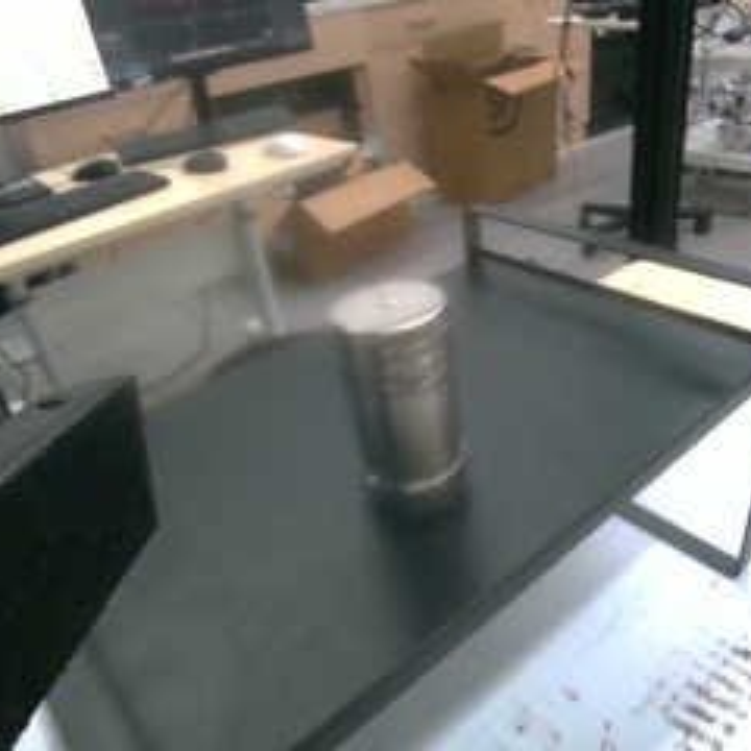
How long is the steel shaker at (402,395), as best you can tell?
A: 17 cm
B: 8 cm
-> B: 8 cm
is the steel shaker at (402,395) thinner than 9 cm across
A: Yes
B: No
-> A: Yes
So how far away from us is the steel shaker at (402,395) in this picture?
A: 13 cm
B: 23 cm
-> B: 23 cm
